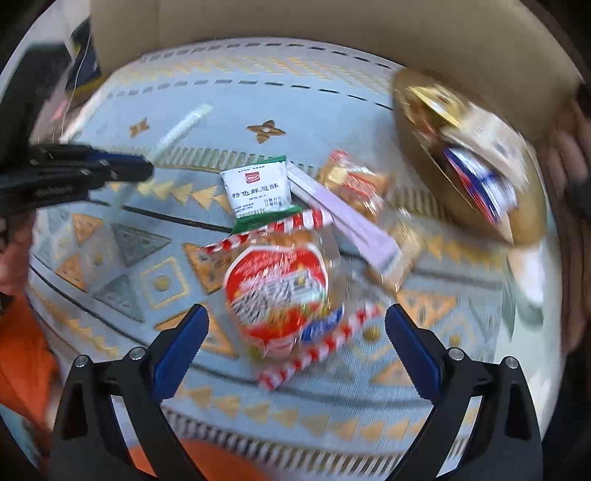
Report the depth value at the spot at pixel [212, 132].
Maybe 23.7 centimeters.
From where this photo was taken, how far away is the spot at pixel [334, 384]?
The camera is 16.8 centimeters from the spot at pixel [334, 384].
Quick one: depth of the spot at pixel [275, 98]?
The depth is 25.6 centimeters.
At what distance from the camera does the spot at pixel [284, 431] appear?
It's about 15.3 centimeters away.
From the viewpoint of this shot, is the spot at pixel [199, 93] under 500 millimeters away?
yes
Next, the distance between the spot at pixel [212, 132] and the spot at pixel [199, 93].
10.0 centimeters
